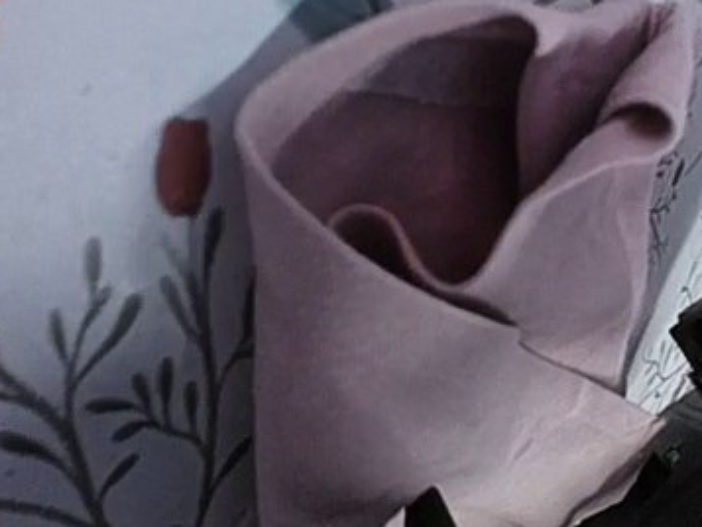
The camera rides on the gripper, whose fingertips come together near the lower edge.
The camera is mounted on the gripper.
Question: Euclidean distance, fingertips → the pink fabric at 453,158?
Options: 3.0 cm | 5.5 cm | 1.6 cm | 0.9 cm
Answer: 5.5 cm

